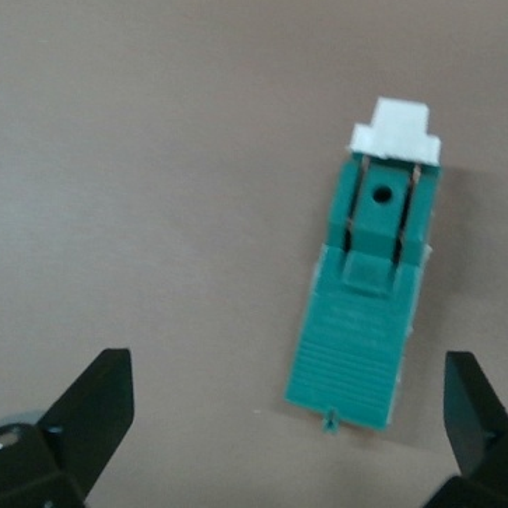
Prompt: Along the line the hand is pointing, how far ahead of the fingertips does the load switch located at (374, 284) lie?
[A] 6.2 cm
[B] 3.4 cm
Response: [A] 6.2 cm

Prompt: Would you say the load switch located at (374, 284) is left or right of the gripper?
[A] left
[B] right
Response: [B] right

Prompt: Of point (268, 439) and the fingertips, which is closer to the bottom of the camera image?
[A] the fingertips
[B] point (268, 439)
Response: [B] point (268, 439)

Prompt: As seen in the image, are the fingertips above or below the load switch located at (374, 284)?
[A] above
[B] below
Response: [B] below

